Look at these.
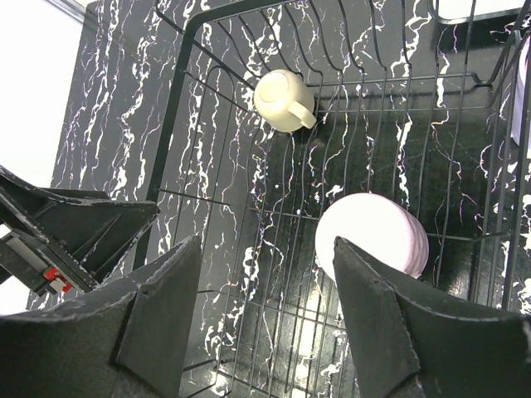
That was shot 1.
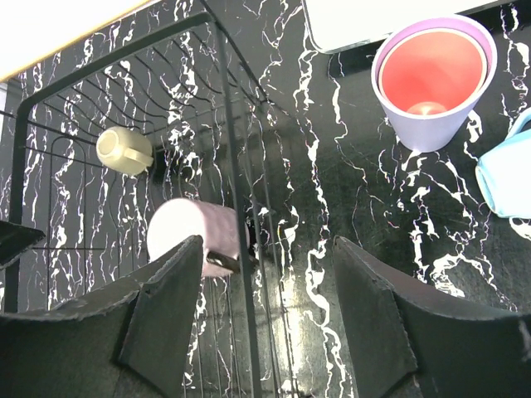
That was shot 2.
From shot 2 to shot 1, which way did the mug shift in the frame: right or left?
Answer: Right.
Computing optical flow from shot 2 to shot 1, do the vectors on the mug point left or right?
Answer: Right.
